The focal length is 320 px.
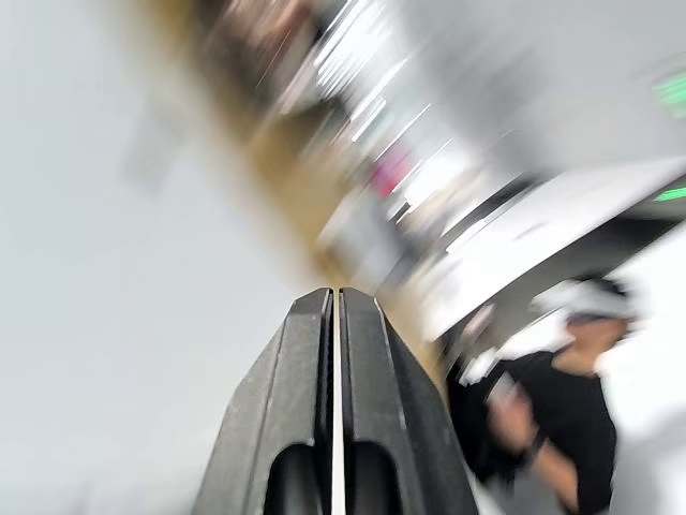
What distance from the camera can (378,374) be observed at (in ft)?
0.210

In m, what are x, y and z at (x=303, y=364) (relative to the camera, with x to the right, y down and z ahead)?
(-0.008, 0.018, 0.066)

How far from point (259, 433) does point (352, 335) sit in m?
0.027

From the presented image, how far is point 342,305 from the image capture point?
0.273 ft

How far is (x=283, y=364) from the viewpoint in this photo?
0.067 metres

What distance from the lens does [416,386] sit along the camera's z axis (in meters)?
0.063

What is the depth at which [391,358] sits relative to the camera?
0.220 feet

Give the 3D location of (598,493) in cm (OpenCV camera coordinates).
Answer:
(67.5, 56.4, 84.0)

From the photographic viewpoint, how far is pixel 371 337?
71mm

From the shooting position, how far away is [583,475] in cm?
86.0

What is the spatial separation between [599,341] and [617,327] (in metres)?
0.060

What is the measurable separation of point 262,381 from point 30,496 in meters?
0.139

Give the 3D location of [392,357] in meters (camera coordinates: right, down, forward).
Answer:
(0.011, 0.017, 0.067)

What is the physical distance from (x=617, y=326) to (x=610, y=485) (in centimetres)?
42.2

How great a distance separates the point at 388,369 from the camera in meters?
0.065

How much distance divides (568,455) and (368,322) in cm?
112.9

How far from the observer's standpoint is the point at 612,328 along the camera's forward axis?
922 millimetres
